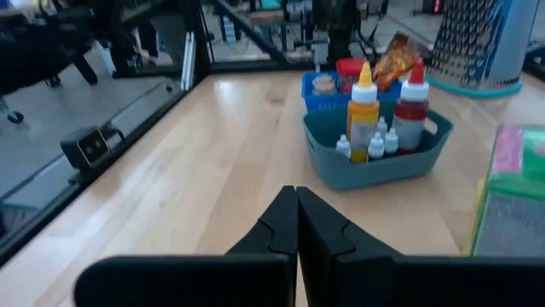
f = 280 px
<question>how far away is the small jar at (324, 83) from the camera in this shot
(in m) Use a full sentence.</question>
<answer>From the viewpoint of this photo, the small jar at (324, 83) is 0.435 metres away.</answer>
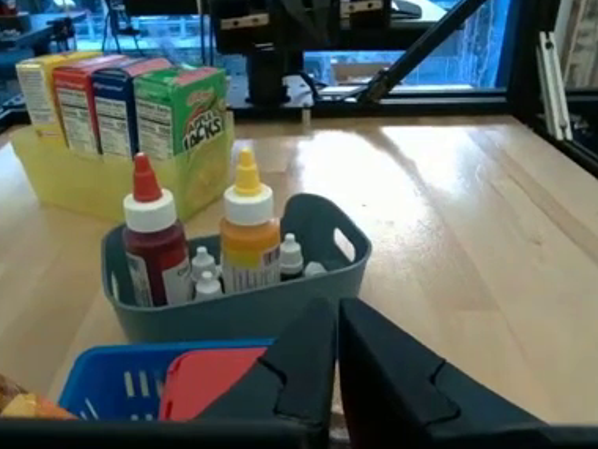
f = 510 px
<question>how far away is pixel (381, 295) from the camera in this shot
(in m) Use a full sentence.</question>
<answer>From the viewpoint of this photo, pixel (381, 295) is 0.362 metres away.</answer>
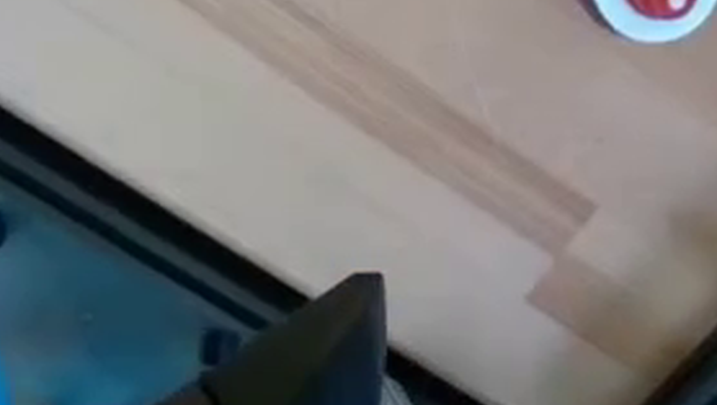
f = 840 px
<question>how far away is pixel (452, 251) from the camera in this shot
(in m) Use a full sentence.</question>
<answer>From the viewpoint of this photo, pixel (452, 251) is 0.308 metres away.</answer>
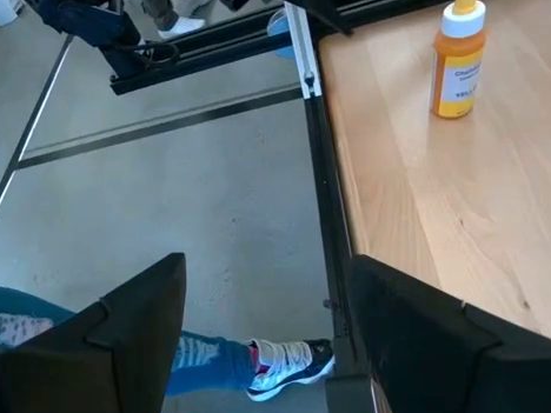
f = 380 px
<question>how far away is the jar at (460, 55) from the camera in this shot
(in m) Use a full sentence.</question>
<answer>From the viewpoint of this photo, the jar at (460, 55) is 0.310 metres away.</answer>
